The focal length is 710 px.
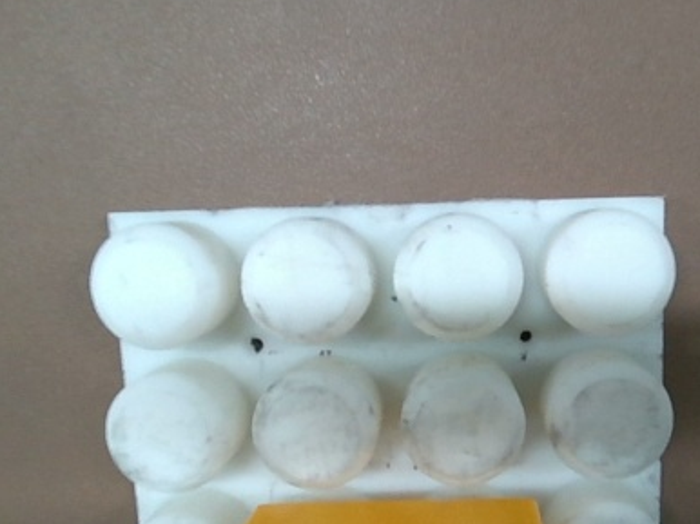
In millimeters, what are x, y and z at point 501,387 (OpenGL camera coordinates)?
(33, -27, -148)

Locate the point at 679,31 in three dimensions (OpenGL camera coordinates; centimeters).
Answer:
(7.4, 5.2, -15.5)

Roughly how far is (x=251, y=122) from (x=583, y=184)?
0.078m

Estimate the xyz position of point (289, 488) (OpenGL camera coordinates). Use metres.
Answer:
(-0.014, -0.052, -0.161)

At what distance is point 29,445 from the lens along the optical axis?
7.12 inches

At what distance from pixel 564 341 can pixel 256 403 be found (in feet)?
0.242

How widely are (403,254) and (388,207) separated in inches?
0.80

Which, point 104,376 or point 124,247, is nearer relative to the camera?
point 124,247

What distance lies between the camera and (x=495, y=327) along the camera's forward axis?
5.78 inches

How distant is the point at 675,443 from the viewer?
0.531 feet

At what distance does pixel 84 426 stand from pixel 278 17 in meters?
0.109

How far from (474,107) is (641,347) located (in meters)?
0.068

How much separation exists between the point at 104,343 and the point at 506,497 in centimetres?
10.4

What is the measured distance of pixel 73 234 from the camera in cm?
17.5

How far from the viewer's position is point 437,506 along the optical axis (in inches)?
5.67

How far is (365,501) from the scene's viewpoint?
0.149m

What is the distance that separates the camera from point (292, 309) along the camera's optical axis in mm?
147

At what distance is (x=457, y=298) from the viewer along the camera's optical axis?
14.4 cm

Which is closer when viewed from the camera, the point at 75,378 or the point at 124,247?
the point at 124,247

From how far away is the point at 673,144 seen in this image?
0.514ft

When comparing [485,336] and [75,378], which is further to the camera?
[75,378]
